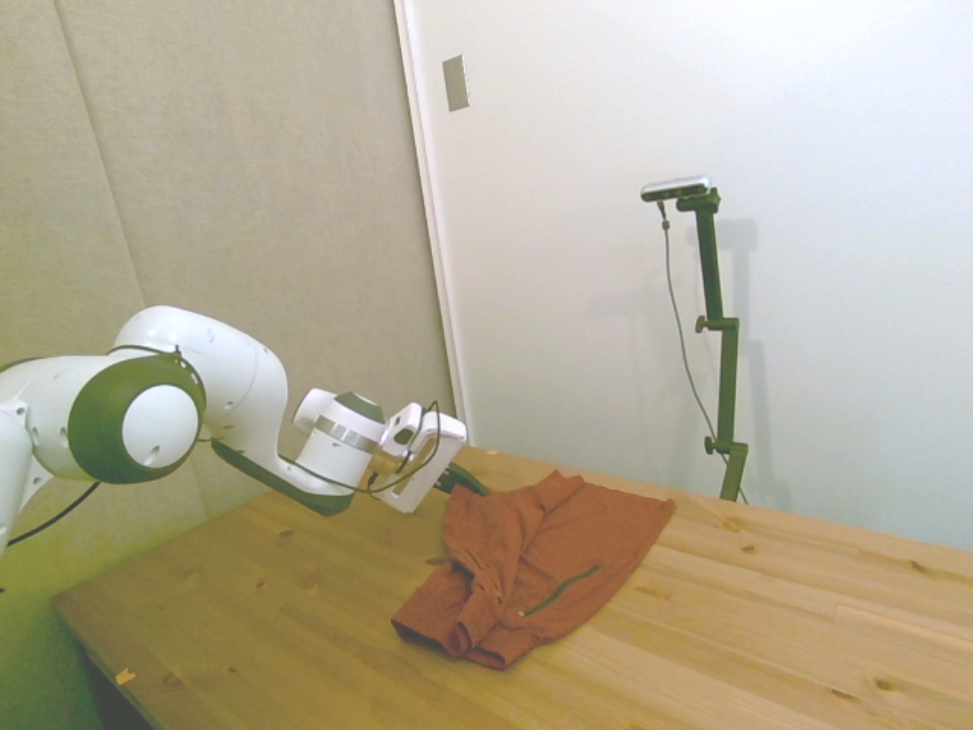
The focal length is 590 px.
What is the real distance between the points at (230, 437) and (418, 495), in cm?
39.9
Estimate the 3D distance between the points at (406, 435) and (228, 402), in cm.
33.8
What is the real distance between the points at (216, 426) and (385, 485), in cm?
38.2
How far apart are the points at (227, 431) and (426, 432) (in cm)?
33.7
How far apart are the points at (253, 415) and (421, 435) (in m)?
0.317
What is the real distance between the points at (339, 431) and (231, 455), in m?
0.166
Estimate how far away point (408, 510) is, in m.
1.027
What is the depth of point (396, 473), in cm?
99.0
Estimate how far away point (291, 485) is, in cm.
78.0
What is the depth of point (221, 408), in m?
0.646
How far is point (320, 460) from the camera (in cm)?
82.9
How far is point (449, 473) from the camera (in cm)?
100.0
